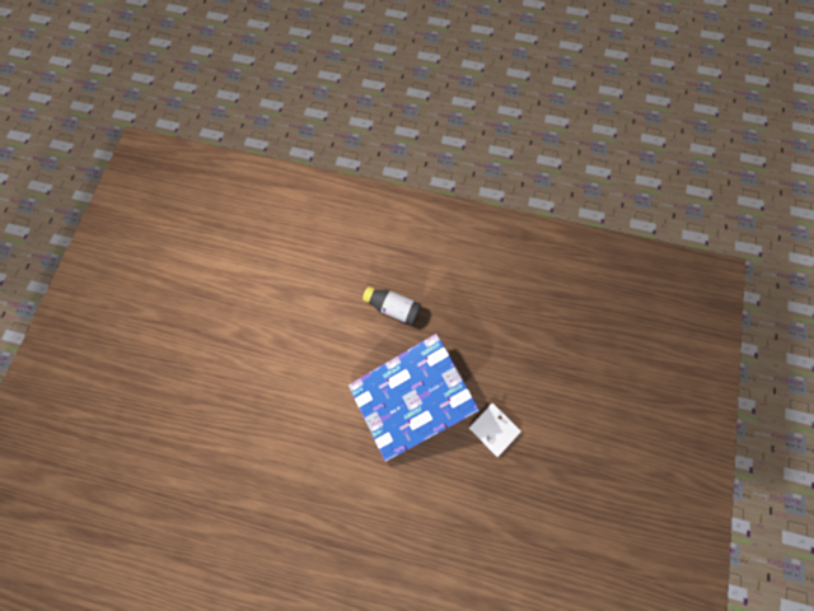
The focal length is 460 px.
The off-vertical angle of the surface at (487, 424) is 90 degrees.
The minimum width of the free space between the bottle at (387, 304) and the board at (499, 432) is 214 mm.
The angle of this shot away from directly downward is 16 degrees.
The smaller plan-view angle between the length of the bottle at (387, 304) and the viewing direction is 64 degrees.
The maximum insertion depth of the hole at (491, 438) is 6 mm.
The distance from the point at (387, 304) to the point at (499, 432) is 319 mm.
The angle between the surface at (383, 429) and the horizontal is 16 degrees.
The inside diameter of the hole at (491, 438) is 20 mm.
